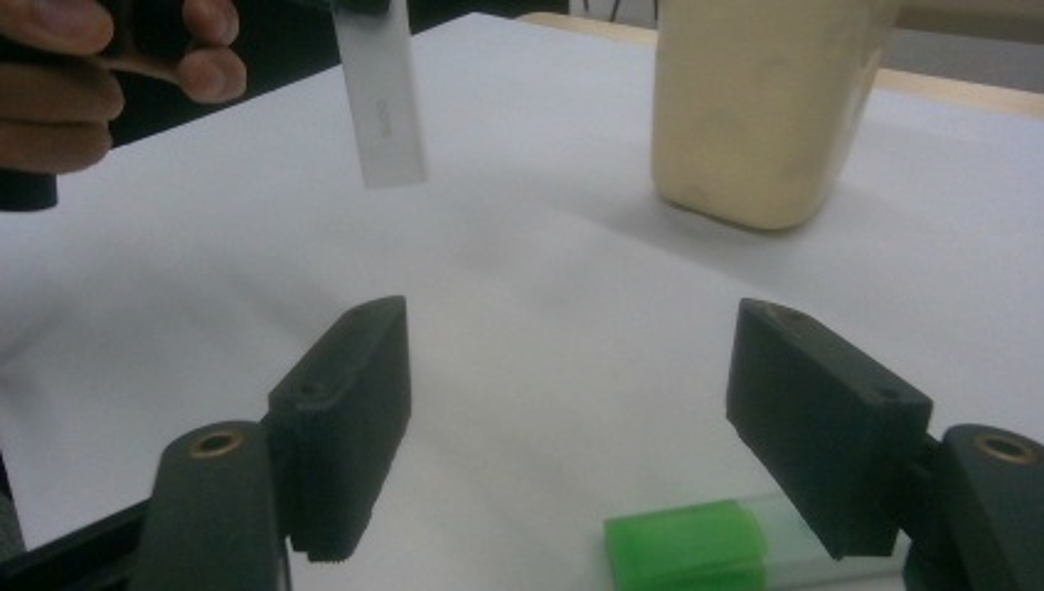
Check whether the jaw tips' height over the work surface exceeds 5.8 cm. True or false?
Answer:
true
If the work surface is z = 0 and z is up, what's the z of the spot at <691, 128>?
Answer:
5.1 cm
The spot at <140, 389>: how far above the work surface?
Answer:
0.0 cm
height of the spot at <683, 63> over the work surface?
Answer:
7.9 cm
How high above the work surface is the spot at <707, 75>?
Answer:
7.6 cm
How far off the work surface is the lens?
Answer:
16.8 cm
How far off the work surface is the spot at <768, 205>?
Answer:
2.2 cm
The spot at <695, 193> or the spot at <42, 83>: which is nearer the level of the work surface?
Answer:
the spot at <695, 193>
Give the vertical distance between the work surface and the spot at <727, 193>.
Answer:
2.2 cm
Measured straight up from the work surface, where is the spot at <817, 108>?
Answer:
6.8 cm
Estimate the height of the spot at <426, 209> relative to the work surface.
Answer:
0.0 cm
